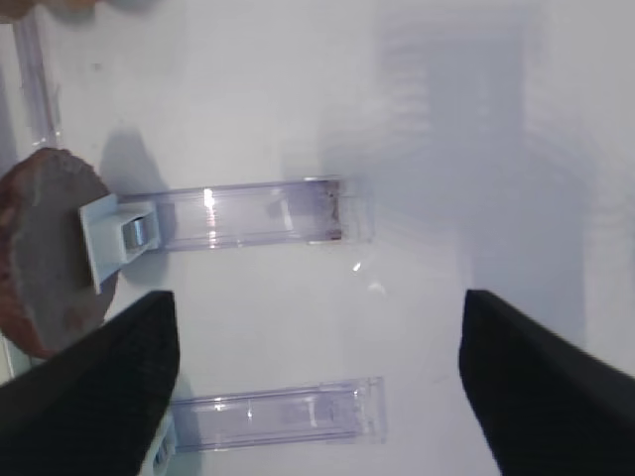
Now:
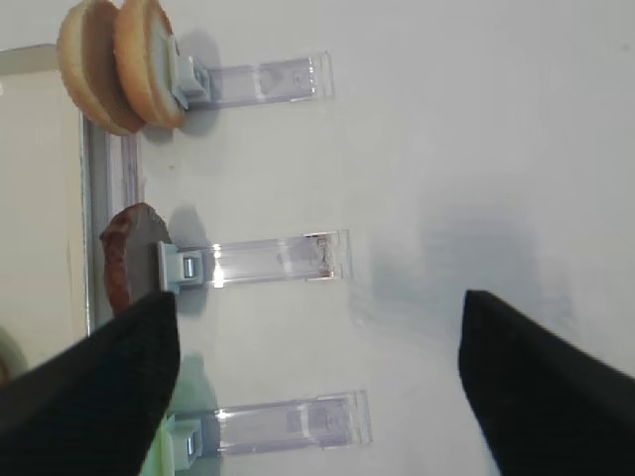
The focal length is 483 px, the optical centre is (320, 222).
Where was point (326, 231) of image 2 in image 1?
[338, 175]
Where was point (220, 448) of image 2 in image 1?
[201, 443]
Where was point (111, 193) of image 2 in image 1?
[10, 110]
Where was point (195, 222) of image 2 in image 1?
[143, 156]
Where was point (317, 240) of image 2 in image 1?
[326, 187]
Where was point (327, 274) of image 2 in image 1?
[338, 235]
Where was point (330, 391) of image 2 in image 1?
[338, 379]
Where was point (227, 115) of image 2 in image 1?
out of view
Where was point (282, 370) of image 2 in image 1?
[275, 355]
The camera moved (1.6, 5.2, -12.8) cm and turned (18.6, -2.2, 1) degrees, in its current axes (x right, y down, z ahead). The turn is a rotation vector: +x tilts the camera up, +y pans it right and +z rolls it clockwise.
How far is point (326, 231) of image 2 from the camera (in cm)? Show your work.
In image 1: (338, 175)
Lens distortion: small
Without the rotation = (338, 175) rotated by (-18.6, 2.2, -1) degrees = (358, 333)
Parallax in y = 333 - 231 = 102 px
Pixels from centre = 333 - 222 = 111 px
Depth = (focal length * move down - pixels from centre * move ahead) / parallax = (483 * 5.2 - 111 * (-12.8)) / 102 = (2511.6 - (-1420.8)) / 102 = 3932.4 / 102 = 38.6 cm
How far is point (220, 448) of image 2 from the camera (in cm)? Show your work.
In image 1: (201, 443)
Lens distortion: small
Without the rotation = (201, 443) rotated by (-18.6, 2.2, -1) degrees = (200, 674)
Parallax in y = 674 - 448 = 226 px
Pixels from centre = 674 - 222 = 452 px
Depth = (focal length * move down - pixels from centre * move ahead) / parallax = (483 * 5.2 - 452 * (-12.8)) / 226 = (2511.6 - (-5785.6)) / 226 = 8297.2 / 226 = 36.7 cm
